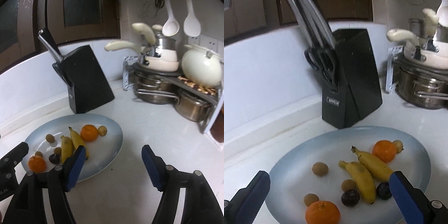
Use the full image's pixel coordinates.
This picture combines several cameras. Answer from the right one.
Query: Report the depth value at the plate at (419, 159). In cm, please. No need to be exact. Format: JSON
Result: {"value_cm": 26}
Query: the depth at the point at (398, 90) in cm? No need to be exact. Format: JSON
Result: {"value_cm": 56}
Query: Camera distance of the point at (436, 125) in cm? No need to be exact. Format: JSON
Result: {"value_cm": 37}
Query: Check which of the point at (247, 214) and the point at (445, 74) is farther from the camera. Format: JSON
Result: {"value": "point at (445, 74)"}
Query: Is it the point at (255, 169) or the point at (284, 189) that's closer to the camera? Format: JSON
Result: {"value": "point at (284, 189)"}
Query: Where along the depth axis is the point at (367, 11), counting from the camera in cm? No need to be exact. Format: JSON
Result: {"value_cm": 49}
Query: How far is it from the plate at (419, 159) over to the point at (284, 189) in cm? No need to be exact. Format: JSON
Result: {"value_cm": 26}
